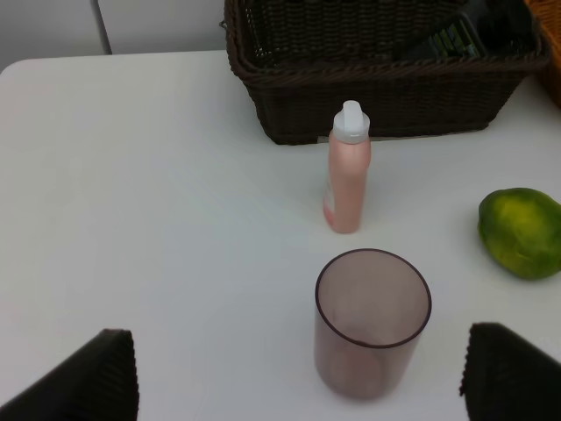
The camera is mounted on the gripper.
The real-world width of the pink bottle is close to 3.1 centimeters.
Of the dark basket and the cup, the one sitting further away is the dark basket.
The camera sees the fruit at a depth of 41.2 centimeters.
